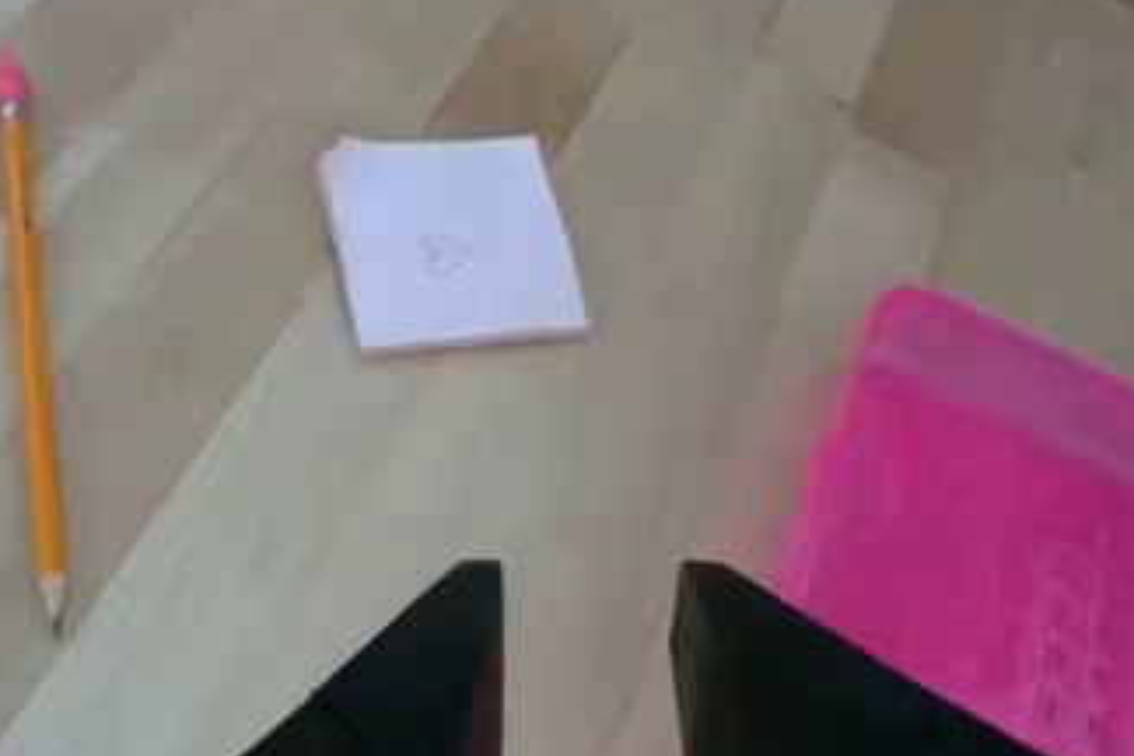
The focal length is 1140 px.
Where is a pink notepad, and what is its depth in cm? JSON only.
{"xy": [453, 246], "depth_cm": 36.9}
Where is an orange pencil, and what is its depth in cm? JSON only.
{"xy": [8, 82], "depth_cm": 37.0}
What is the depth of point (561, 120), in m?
0.423
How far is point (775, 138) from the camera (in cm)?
44.4
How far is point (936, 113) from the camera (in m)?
0.472
